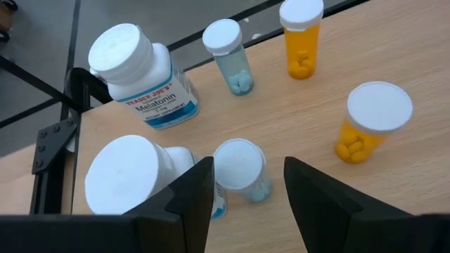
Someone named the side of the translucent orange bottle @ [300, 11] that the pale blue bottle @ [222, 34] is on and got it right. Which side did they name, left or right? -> Left.
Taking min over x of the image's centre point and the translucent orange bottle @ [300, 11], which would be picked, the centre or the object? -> The centre.
